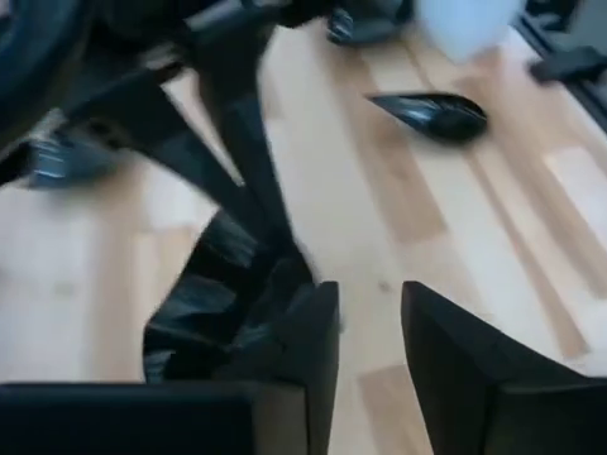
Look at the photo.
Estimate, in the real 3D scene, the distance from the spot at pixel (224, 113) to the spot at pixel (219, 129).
0.006 m.
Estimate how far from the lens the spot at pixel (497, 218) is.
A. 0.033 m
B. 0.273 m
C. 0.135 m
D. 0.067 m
B
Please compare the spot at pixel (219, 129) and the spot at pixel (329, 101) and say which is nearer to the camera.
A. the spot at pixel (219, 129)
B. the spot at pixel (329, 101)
A
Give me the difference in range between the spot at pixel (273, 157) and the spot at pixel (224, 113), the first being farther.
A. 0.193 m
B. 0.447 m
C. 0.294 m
A
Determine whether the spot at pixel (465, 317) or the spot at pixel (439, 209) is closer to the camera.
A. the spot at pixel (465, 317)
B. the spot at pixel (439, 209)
A
